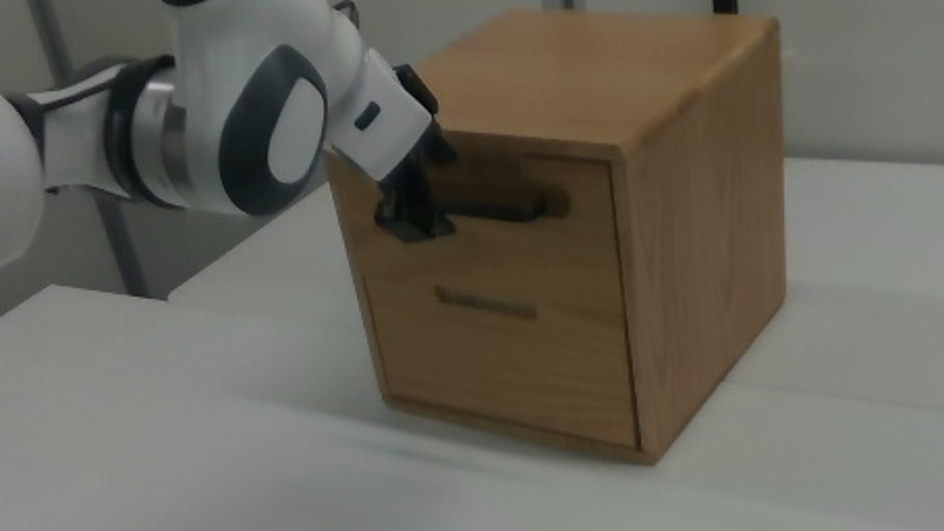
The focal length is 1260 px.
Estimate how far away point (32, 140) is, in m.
0.670
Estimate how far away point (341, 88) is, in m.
0.900
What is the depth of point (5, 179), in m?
0.642
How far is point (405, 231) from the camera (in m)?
1.059
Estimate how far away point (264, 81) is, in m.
0.820
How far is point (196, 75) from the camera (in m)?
0.811
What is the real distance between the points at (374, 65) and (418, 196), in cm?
15.5
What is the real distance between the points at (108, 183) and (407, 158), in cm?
25.0
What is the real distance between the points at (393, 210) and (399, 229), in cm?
3.1
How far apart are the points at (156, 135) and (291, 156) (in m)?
0.088
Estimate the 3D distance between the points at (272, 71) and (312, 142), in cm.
5.5
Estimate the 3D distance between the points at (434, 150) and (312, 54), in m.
0.270
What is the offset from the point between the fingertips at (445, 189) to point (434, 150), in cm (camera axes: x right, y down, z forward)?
-0.9, -3.6, 0.2
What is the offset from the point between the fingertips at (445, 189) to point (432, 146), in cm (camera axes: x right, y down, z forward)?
-1.1, -3.8, -0.6
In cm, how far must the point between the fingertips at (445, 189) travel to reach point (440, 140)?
4.4
